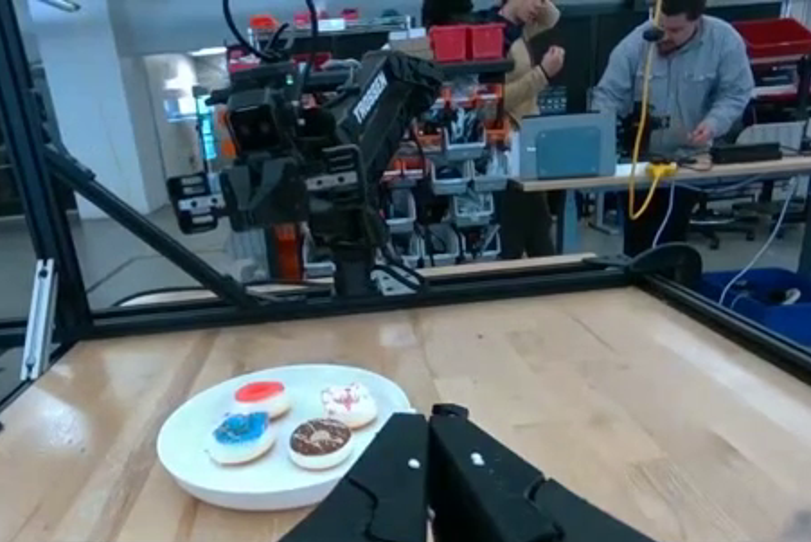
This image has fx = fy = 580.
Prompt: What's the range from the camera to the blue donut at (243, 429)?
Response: roughly 0.438 m

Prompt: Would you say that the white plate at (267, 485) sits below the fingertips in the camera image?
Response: yes

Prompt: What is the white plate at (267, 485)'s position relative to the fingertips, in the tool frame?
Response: left: 0.082 m / down: 0.190 m / forward: 0.244 m

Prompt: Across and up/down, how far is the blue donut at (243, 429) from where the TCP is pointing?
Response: left: 0.105 m / down: 0.171 m

